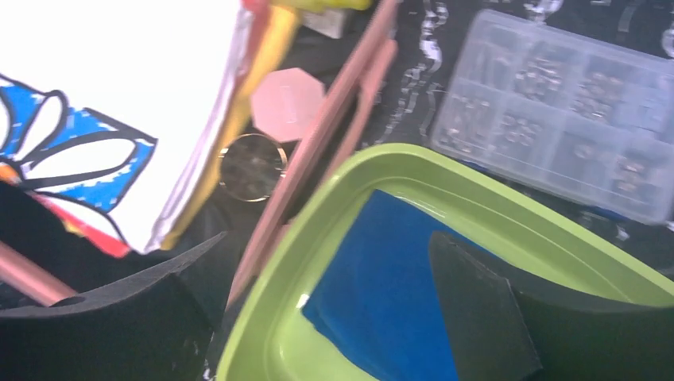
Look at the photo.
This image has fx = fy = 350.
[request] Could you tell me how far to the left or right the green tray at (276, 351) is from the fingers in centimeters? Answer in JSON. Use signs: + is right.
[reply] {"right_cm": -5.6}
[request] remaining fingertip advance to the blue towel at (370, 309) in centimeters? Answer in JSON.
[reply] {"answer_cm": 4.2}
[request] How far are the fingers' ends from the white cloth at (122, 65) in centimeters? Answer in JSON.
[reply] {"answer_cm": 25.6}
